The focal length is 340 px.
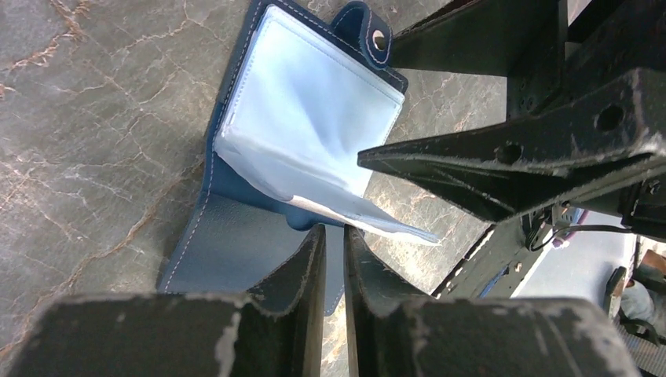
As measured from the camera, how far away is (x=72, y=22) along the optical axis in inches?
4.69

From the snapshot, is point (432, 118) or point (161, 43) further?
point (432, 118)

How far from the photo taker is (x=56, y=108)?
0.12 m

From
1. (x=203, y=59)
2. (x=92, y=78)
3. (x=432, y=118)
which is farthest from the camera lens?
(x=432, y=118)

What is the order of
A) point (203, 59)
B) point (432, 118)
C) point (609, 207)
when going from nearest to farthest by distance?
1. point (203, 59)
2. point (432, 118)
3. point (609, 207)

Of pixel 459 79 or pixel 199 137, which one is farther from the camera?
pixel 459 79

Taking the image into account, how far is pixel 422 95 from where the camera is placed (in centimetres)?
23.6

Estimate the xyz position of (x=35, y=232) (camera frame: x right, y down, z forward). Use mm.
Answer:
(-114, 16, 126)

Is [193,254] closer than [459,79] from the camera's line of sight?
Yes

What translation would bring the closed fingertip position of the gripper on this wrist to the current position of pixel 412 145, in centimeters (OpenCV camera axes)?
(3.6, -3.9, 0.6)

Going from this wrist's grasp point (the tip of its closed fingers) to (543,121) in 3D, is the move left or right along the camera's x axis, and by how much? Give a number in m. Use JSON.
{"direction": "right", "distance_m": 0.071}

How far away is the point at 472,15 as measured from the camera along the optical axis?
0.16m

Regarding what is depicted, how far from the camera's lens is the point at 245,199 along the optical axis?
0.17 metres

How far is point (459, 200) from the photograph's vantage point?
0.576 feet

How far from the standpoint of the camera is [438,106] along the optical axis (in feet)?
0.82

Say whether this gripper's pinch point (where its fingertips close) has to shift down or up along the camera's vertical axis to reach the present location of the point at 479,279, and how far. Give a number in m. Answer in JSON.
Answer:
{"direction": "down", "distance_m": 0.073}

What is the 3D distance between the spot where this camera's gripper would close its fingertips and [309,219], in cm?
4.2

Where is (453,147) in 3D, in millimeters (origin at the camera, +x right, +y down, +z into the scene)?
(48, -18, 140)

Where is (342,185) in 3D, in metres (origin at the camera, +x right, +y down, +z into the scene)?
(0.002, -0.002, 0.200)

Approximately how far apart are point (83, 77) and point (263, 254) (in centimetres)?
11.2

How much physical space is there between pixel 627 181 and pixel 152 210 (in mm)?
178

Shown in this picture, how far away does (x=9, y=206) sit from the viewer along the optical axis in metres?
0.12

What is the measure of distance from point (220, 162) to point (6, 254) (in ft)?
0.27

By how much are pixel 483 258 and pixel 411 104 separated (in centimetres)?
19.5

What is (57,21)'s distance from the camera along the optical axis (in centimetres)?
11.7

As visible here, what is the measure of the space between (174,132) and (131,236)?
0.05m

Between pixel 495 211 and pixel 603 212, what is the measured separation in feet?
1.00
